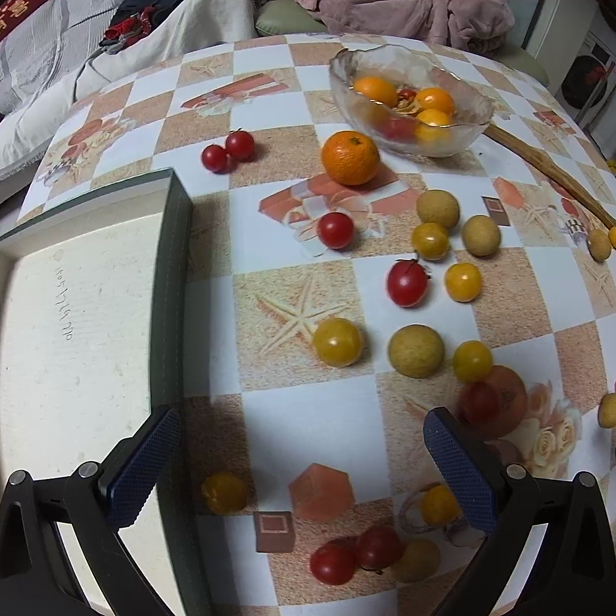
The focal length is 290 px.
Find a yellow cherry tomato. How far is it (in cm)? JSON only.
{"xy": [338, 340], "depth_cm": 12.7}
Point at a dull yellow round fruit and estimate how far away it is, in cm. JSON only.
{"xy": [414, 349], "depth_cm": 12.1}
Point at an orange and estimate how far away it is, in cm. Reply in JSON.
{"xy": [348, 152], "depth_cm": 14.7}
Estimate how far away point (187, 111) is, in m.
0.206
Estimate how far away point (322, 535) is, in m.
0.118
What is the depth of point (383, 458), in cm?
12.8
